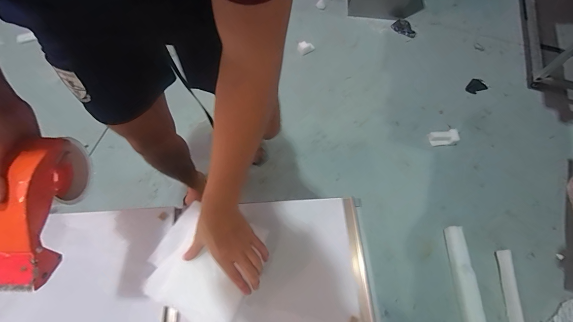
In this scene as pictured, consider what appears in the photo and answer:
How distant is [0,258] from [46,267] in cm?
4.4

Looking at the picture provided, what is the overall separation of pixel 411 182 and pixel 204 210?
1.020 metres

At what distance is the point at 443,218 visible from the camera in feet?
3.709

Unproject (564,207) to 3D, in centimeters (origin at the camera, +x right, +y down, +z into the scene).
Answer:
(120.4, 20.3, 116.0)

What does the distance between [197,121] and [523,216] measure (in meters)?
1.469

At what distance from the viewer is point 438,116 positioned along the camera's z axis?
53.97 inches

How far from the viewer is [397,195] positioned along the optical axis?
3.950 ft

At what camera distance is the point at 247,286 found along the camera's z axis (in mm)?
493

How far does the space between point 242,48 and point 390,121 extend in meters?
1.177

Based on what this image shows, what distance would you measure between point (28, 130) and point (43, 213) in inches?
4.00

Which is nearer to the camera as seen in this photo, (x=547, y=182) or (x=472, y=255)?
(x=472, y=255)

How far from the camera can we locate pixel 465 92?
1.431 meters

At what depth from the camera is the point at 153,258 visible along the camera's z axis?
54.2cm

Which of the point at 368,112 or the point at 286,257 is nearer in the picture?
the point at 286,257

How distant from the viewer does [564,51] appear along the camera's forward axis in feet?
5.006

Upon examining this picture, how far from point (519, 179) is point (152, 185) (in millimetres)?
1617

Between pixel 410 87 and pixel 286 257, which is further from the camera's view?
pixel 410 87

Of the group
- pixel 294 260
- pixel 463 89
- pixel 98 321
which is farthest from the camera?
pixel 463 89

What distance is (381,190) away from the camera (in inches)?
48.04

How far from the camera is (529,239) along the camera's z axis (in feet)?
3.573

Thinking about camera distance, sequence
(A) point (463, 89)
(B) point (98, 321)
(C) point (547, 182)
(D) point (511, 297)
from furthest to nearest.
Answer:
(A) point (463, 89) → (C) point (547, 182) → (D) point (511, 297) → (B) point (98, 321)

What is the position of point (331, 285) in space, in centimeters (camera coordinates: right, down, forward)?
(8.8, 24.1, 53.7)

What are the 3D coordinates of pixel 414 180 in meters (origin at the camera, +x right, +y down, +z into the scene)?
(0.571, 0.088, 1.216)
